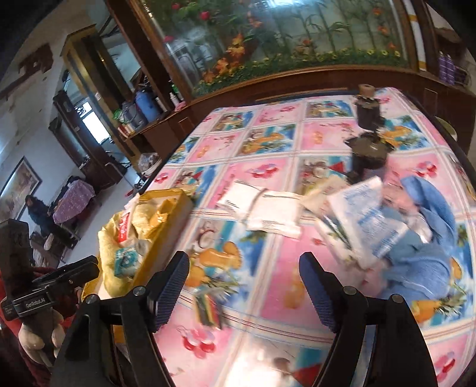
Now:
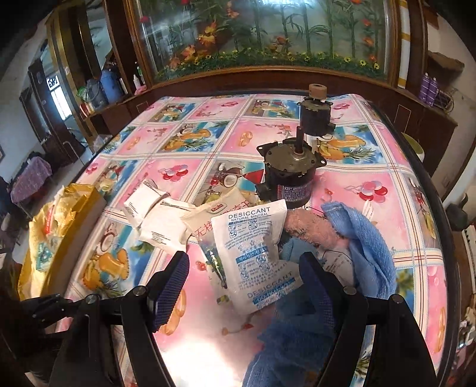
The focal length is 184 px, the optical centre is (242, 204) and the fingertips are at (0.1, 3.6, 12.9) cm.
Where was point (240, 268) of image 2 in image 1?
[363, 229]
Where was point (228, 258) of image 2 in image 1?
[352, 224]
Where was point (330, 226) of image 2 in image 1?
[407, 195]
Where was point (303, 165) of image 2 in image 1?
[381, 152]
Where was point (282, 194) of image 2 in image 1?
[367, 176]
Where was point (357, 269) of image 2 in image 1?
[431, 224]
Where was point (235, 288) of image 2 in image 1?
[358, 247]
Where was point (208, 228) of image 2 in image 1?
[328, 205]
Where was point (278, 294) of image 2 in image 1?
[389, 245]
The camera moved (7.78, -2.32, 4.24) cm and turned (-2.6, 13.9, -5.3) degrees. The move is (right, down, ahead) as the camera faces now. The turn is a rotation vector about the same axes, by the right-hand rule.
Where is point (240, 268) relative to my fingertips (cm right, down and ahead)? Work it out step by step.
Match in image 1: (363, 229)
Lens distortion: too large to triangulate
Estimated depth ~ 13.3 cm
Right of the camera ~ -0.2 cm
Down from the camera ~ 4.8 cm
Offset = (right, down, depth) - fingertips = (-0.2, 4.8, 13.3) - (0.1, 3.6, 12.9) = (-0.3, 1.2, 0.4) cm
Is that point where the fingertips would close? maybe
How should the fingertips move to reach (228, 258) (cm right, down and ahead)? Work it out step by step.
Match in image 1: (352, 224)
Lens distortion: too large to triangulate
Estimated depth ~ 14.1 cm
Right of the camera ~ -1.1 cm
Down from the camera ~ 4.3 cm
Offset = (right, down, depth) - fingertips = (-1.1, 4.3, 14.1) - (0.1, 3.6, 12.9) = (-1.2, 0.7, 1.2) cm
Is that point where the fingertips would close? maybe
